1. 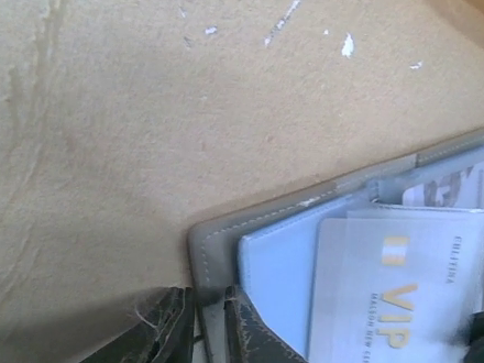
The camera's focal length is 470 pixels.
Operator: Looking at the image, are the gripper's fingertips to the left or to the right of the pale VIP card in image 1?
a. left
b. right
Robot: a
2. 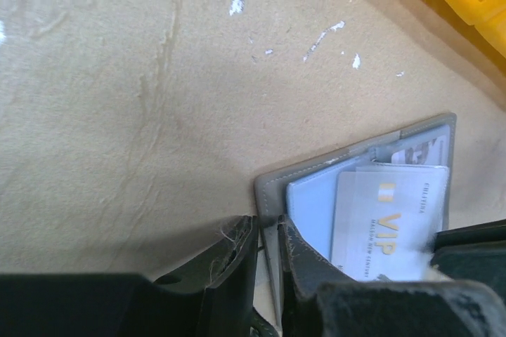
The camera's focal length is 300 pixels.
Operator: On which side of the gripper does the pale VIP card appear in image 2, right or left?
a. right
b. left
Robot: a
